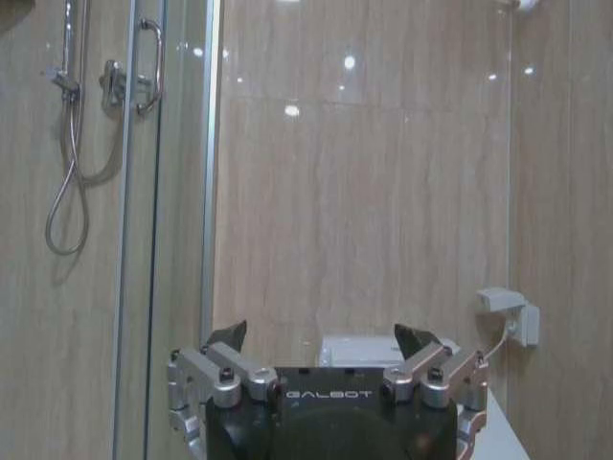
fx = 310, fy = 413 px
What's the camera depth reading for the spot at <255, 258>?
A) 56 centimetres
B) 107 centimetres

B) 107 centimetres

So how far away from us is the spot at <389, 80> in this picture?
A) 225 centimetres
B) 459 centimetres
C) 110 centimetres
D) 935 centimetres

C) 110 centimetres

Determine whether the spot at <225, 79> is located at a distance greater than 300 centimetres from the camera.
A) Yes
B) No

B) No

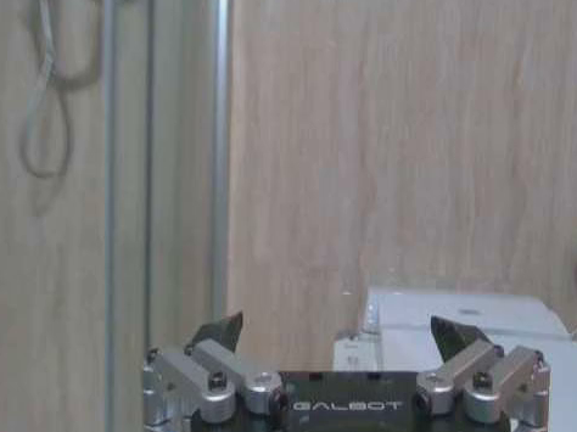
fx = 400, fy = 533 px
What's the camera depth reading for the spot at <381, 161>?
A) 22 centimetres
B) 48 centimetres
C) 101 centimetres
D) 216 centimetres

C) 101 centimetres

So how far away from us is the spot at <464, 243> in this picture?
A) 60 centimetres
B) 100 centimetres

B) 100 centimetres

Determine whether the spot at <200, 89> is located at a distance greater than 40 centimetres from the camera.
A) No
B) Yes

B) Yes

